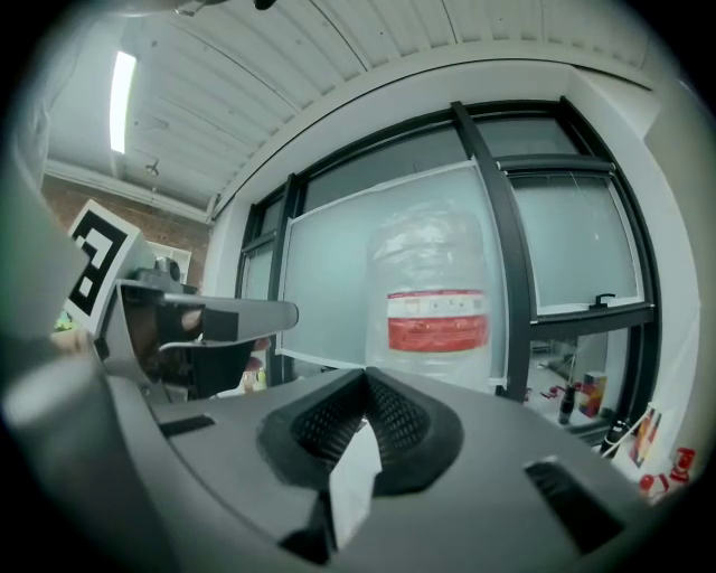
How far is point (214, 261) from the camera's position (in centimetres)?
178.0

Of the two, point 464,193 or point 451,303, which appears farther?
point 464,193

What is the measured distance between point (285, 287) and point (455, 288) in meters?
1.422

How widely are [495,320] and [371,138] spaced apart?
5.086 feet

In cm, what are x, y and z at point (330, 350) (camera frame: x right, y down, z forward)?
(-22.9, 42.4, 108.2)

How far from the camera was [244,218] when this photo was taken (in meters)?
1.910

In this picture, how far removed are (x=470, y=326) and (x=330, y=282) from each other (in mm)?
1000

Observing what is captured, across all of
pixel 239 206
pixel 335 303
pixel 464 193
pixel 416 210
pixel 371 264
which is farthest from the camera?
pixel 239 206

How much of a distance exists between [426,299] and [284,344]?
141.1 cm

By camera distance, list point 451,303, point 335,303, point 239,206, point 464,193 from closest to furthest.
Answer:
point 451,303 < point 464,193 < point 335,303 < point 239,206

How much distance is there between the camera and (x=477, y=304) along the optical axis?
0.239 meters

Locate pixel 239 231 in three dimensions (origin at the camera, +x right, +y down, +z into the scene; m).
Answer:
(-1.635, -0.741, 1.862)

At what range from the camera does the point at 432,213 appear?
0.887 feet

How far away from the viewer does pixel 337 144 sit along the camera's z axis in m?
1.220

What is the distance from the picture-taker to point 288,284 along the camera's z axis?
1.383 m

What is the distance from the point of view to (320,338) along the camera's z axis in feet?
3.732

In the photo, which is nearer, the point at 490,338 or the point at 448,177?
the point at 490,338

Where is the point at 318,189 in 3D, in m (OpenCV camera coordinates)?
(-0.460, -0.969, 1.505)

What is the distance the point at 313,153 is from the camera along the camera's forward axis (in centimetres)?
130.6

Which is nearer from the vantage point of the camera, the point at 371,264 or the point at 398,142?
the point at 371,264

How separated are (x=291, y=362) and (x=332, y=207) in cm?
135.3

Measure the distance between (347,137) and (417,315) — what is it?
160.4cm

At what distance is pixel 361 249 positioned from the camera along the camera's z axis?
105.3cm
